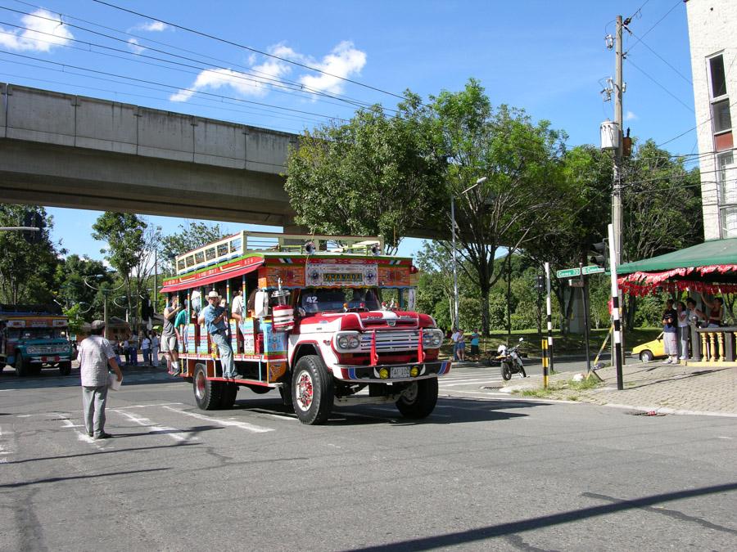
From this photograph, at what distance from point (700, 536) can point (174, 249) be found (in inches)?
1807

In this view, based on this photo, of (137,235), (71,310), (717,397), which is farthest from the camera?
(71,310)

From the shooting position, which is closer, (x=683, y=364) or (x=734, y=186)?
(x=683, y=364)

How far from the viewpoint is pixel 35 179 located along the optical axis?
25.0m

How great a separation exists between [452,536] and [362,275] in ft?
23.6

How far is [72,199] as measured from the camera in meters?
28.1

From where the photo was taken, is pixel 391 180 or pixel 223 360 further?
pixel 391 180

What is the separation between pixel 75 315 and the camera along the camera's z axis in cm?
6500

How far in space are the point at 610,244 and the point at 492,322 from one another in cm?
6489

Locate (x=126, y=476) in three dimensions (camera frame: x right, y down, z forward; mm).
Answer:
(-2523, 2092, 6992)

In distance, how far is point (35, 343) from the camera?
31.6 m

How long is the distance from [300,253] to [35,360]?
25.1m

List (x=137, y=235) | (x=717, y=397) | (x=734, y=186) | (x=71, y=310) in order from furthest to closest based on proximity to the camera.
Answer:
(x=71, y=310), (x=137, y=235), (x=734, y=186), (x=717, y=397)

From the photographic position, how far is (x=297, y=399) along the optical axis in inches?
409

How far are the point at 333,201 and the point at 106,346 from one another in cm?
1995

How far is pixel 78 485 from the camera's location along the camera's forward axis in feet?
21.9

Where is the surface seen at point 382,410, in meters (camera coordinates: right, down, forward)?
(0.25, 2.54, 12.61)

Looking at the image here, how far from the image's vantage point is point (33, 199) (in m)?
27.9

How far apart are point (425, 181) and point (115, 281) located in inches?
2334

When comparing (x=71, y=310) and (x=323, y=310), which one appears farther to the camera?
(x=71, y=310)

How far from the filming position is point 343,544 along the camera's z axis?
4.57m

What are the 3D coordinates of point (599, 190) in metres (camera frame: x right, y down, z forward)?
(14.49, -5.41, 42.16)

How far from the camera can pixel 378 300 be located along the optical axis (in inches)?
465
